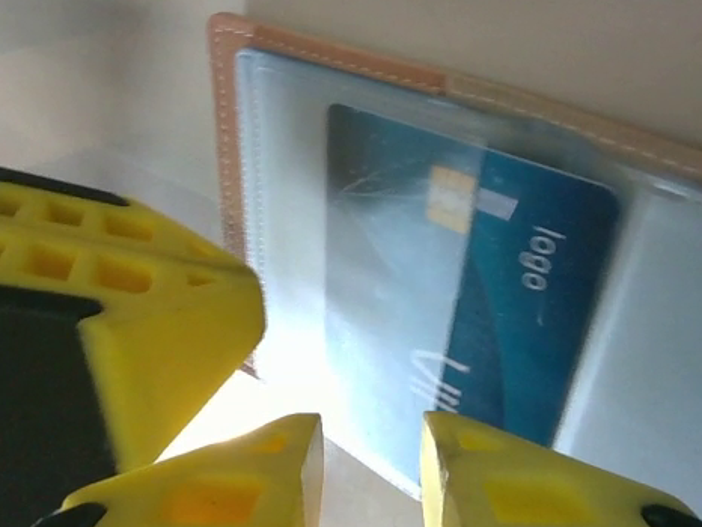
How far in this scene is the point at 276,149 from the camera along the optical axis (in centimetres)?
13.0

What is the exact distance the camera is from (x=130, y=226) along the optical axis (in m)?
0.127

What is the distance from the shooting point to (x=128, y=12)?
0.505 feet

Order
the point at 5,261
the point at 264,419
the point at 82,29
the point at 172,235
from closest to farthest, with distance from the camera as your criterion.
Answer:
1. the point at 5,261
2. the point at 172,235
3. the point at 82,29
4. the point at 264,419

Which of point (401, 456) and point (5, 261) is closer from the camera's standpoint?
point (5, 261)

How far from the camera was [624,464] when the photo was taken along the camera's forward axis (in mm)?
102

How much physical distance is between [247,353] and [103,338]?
3.6cm

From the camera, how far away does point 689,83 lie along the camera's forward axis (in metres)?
0.077

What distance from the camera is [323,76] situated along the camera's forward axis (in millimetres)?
113

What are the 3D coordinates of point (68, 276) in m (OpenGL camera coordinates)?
(-0.051, -0.002, -0.109)

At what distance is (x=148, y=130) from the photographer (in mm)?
173

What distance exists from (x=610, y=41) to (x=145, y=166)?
5.64 inches

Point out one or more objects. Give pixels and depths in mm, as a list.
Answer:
- pocket (488, 268): 104 mm

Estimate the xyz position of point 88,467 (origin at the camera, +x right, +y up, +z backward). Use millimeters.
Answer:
(-46, -35, -105)

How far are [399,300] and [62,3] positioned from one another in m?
0.140

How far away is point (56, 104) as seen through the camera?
207 millimetres

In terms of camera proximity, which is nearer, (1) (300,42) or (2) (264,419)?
(1) (300,42)

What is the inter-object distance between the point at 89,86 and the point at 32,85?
0.044 metres
